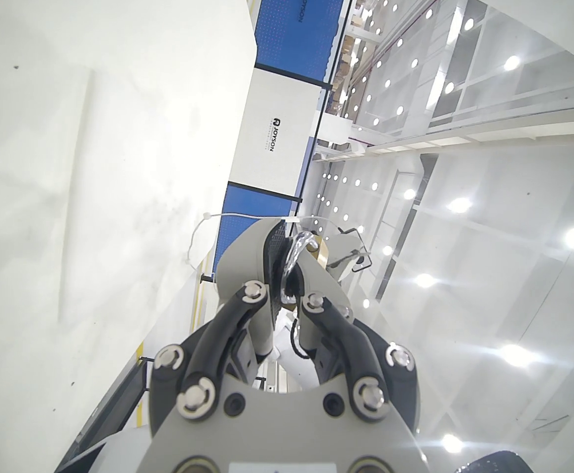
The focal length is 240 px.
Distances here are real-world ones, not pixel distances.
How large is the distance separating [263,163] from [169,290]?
2.777m

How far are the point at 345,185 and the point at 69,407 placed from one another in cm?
1125.9

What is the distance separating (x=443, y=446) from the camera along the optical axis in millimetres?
5370

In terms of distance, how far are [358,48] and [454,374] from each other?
12.004 meters

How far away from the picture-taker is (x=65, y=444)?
222mm

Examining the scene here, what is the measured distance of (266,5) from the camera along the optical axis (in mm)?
2480

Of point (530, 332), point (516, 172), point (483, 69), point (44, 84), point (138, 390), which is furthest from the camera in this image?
point (483, 69)

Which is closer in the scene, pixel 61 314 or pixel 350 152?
pixel 61 314

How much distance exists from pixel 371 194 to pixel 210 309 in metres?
7.710

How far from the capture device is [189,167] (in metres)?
0.376

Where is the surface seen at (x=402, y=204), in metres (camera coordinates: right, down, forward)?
(4.093, -1.148, 8.294)

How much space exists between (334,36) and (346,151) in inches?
314.39

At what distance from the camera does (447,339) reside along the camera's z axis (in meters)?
5.834

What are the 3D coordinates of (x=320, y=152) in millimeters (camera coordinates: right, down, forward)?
(1532, -3825, 10707)

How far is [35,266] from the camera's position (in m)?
0.149

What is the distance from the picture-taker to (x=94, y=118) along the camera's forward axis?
0.547ft

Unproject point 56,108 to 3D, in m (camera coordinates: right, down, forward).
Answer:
(-0.140, -0.078, 0.134)

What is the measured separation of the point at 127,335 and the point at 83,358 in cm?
9.7

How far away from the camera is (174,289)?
0.488 meters

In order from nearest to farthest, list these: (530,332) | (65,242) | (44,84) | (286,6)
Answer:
(44,84) → (65,242) → (286,6) → (530,332)

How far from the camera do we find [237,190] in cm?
317.3

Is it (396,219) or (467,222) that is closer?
(467,222)

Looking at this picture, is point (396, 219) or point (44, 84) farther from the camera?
point (396, 219)
